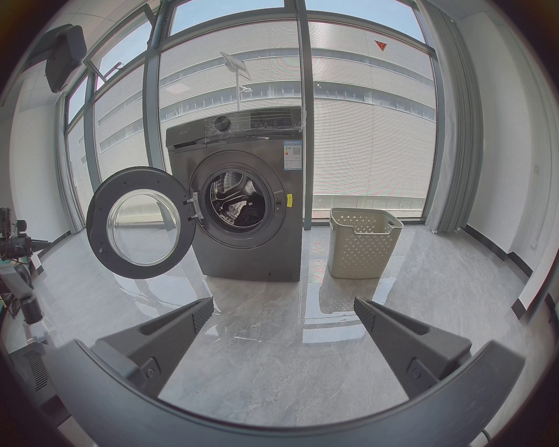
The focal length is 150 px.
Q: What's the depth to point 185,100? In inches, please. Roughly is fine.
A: 40 inches
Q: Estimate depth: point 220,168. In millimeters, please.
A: 567 millimeters
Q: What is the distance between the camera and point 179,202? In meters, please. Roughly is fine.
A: 0.56 meters
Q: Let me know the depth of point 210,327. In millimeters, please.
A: 562 millimeters
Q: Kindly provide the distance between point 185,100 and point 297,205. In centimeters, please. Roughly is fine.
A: 147 centimeters
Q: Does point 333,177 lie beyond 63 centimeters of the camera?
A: yes
